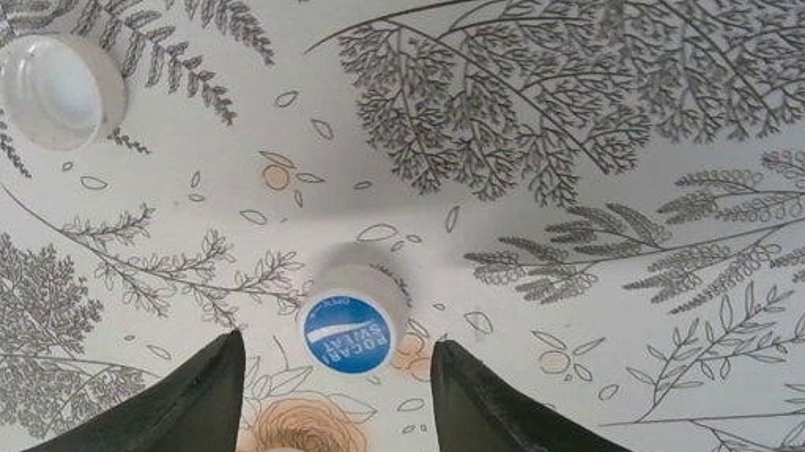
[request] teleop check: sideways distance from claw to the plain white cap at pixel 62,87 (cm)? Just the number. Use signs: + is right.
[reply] -7.7
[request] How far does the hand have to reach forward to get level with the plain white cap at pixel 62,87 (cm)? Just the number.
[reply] 6.7
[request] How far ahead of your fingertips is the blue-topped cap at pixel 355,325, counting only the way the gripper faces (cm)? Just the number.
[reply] 1.5
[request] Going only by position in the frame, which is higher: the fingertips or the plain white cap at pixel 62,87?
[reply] the plain white cap at pixel 62,87
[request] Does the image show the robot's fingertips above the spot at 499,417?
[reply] yes
